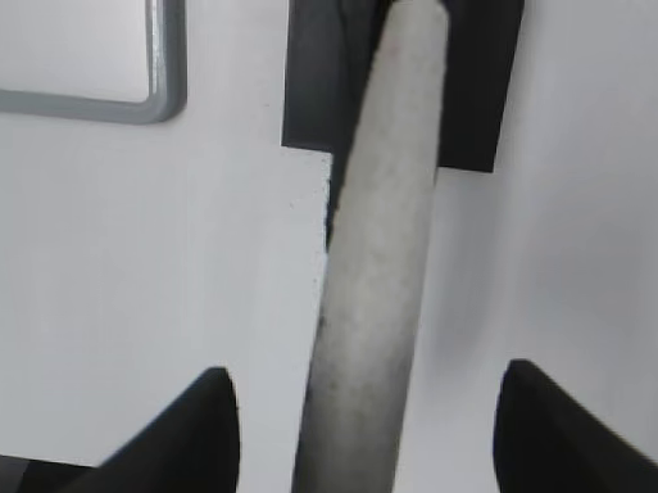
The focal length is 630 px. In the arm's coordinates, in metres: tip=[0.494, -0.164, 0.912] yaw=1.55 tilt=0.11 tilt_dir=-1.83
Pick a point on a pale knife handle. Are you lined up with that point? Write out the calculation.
Pale knife handle: at (370, 295)
Spot straight below the gripper: (368, 416)
Offset right in the image ≈ 0.001 m
Offset up in the image ≈ 0.030 m
Image right, in the arm's axes = (cos(yaw), sin(yaw)) = (cos(1.55), sin(1.55)) = (0.021, 1.000)
Image up, in the arm's axes = (-sin(yaw), cos(yaw)) = (-1.000, 0.021)
Move = offset right × image right + offset up × image up = 0.001 × (0.021, 1.000) + 0.030 × (-1.000, 0.021) = (-0.030, 0.002) m
Target = tip + move = (0.494, -0.164) + (-0.030, 0.002) = (0.464, -0.162) m
Length of the move = √((-0.030)² + 0.002²) = 0.030 m
Lined up (within 0.02 m)? 0.030 ≥ 0.02, so no
